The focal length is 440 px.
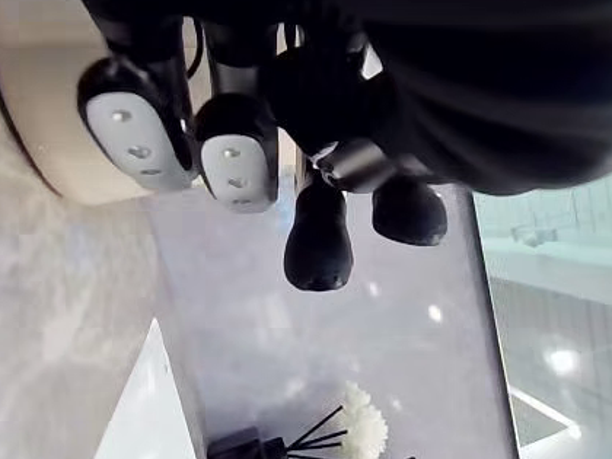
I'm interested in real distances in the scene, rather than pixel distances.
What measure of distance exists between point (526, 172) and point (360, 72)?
1.61 inches

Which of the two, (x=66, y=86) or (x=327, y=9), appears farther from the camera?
(x=66, y=86)

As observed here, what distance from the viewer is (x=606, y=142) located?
54 mm

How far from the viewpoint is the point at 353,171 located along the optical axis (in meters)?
0.09

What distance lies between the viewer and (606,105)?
0.05 metres

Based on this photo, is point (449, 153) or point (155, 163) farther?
point (155, 163)

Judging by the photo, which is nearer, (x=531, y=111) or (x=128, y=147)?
(x=531, y=111)

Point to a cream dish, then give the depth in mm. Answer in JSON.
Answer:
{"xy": [37, 102], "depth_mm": 122}

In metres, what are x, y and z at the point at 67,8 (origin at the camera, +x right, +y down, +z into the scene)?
(-0.068, -0.063, 0.126)

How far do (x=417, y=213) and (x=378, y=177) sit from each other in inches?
0.87

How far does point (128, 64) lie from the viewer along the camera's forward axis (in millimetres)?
85

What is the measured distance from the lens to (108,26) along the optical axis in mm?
76

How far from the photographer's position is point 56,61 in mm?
123

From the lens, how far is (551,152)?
0.189 ft

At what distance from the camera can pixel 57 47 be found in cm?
12.3

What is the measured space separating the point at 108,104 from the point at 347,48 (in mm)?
49

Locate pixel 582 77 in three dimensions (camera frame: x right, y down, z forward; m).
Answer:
(0.030, -0.017, 0.047)
